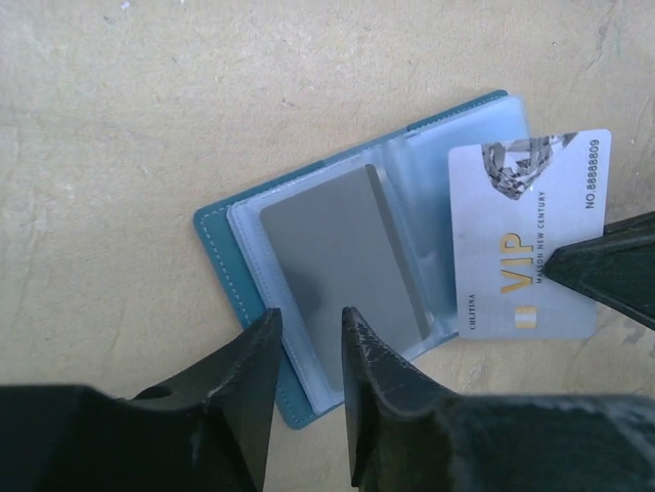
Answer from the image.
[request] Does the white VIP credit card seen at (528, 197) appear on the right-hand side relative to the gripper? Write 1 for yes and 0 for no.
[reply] 1
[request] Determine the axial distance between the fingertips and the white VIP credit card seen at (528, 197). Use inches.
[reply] 1.2 in
